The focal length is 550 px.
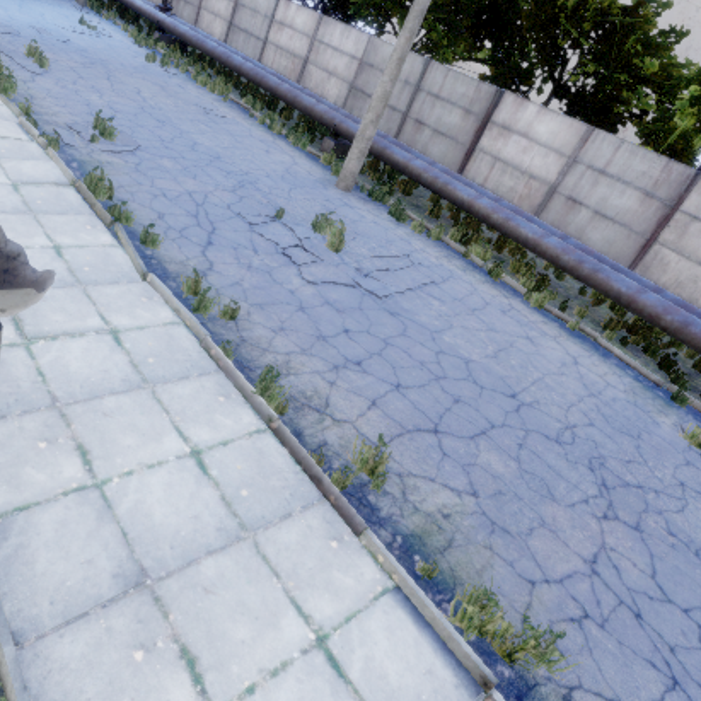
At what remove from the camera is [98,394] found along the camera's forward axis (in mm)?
5448

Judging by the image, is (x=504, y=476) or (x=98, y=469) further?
(x=504, y=476)

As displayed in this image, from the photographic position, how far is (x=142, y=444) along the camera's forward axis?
206 inches

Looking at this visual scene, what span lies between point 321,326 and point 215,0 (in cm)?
2368

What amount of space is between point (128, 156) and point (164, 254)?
166 inches

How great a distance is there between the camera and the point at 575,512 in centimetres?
739

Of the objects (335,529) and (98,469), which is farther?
(335,529)

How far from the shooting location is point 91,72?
15087mm

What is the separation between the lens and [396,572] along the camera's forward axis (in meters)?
5.28

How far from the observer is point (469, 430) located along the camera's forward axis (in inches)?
310

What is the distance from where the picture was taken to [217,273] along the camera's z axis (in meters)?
8.44

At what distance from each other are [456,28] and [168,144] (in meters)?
12.3

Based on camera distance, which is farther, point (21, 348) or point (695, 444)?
point (695, 444)

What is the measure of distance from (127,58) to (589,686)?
21.5 metres

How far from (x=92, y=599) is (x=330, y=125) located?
53.1 ft

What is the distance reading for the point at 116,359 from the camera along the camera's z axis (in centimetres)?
597

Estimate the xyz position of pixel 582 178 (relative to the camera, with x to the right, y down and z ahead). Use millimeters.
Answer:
(6327, -4868, 15769)

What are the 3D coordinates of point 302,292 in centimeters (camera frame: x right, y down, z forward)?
(-84, -100, 910)

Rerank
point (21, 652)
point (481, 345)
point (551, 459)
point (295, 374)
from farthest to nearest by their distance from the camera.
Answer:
1. point (481, 345)
2. point (551, 459)
3. point (295, 374)
4. point (21, 652)

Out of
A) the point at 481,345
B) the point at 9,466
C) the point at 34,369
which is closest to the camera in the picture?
the point at 9,466

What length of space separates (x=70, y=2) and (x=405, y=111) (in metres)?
18.9

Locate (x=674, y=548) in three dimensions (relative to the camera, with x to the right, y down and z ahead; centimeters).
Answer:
(390, 236, 767)

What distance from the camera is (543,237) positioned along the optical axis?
45.1ft
